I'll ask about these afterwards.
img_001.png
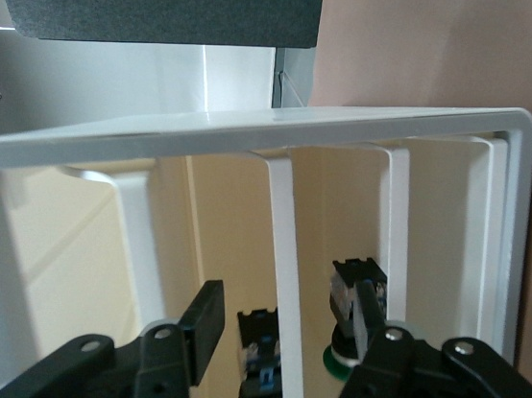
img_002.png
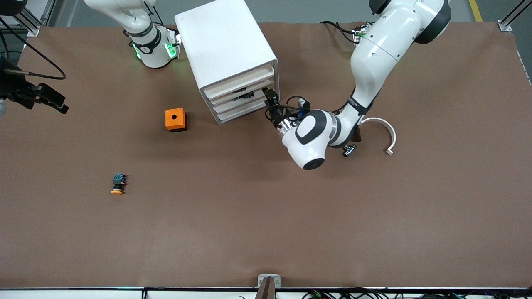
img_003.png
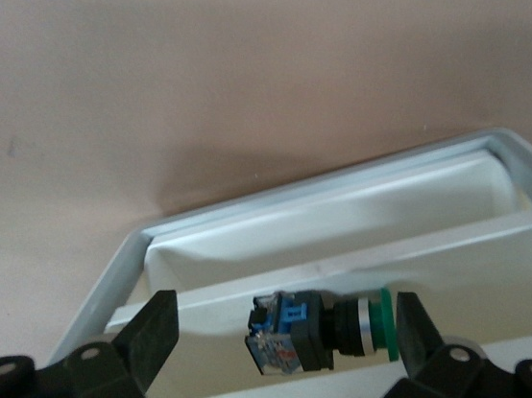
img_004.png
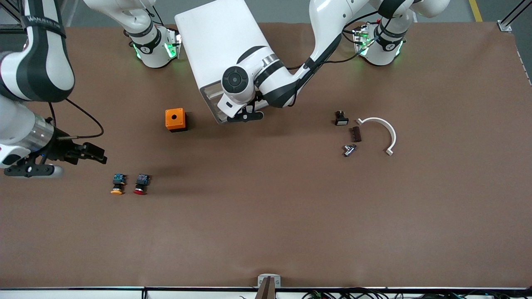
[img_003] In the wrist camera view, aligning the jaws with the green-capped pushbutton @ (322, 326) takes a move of 1.7cm to the right and 2.1cm down.
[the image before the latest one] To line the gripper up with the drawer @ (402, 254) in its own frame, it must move 1.7cm up.
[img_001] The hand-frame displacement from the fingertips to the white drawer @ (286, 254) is 0.2cm to the left, 1.6cm up and 3.4cm forward.
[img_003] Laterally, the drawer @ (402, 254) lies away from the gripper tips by 5.8cm to the right.
